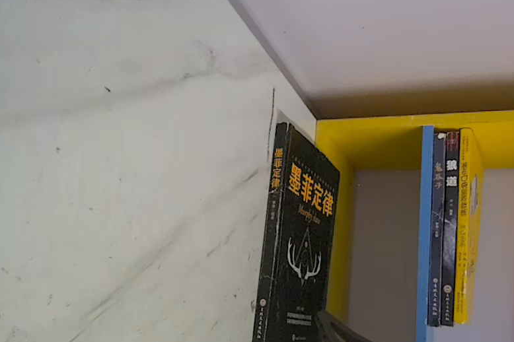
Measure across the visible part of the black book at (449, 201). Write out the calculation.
Actual size ~ 20.6 cm
Edge pixels: (446, 325), (452, 131)
Size in pixels = sqrt((452 - 446)**2 + (325 - 131)**2) = 194 px
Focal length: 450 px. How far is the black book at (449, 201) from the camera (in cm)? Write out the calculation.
Distance = focal length * actual size / size in pixels = 450 * 20.6 / 194 = 47.8 cm
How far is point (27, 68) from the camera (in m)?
0.19
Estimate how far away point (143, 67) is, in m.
0.26
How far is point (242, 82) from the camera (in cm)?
37.5
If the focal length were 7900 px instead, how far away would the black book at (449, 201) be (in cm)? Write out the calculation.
Distance = focal length * actual size / size in pixels = 7900 * 20.6 / 194 = 838.9 cm
